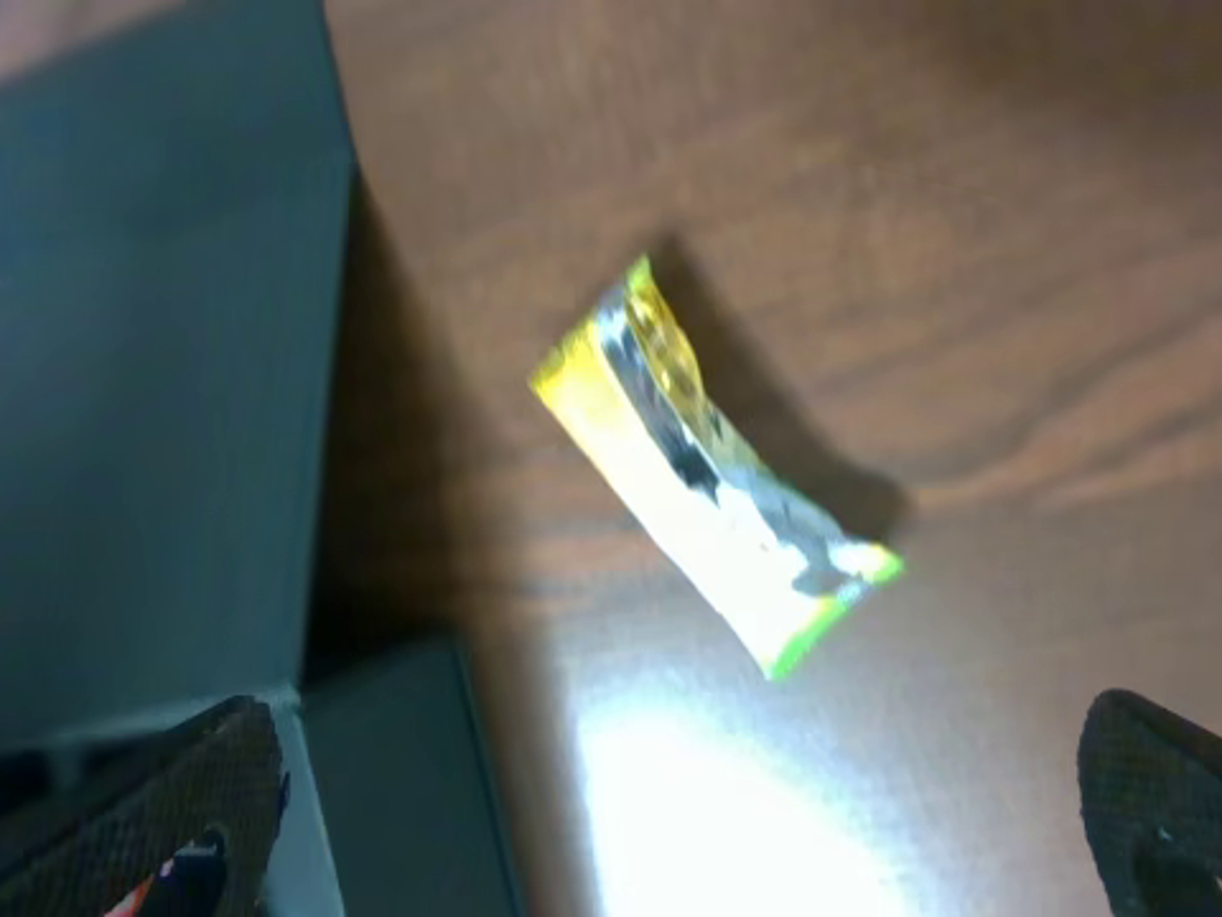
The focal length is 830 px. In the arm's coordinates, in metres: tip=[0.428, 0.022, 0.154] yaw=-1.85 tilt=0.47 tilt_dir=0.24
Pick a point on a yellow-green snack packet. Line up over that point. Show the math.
Yellow-green snack packet: pixel (762, 548)
Where the gripper would land: (787, 573)
Offset right in the picture ≈ -0.007 m
Offset up in the picture ≈ 0.006 m
Picture right, in the arm's axes = (cos(yaw), sin(yaw)) = (cos(-1.85), sin(-1.85)) = (-0.276, -0.961)
Picture up, in the arm's axes = (-sin(yaw), cos(yaw)) = (0.961, -0.276)
Move = offset right * picture right + offset up * picture up = -0.007 * (-0.276, -0.961) + 0.006 * (0.961, -0.276) = (0.008, 0.005) m
Goal = tip + move = (0.428, 0.022) + (0.008, 0.005) = (0.436, 0.027) m
Length of the move = sqrt(0.008^2 + 0.005^2) = 0.009 m
Already lined up (within 0.02 m)? 0.009 < 0.02, so yes
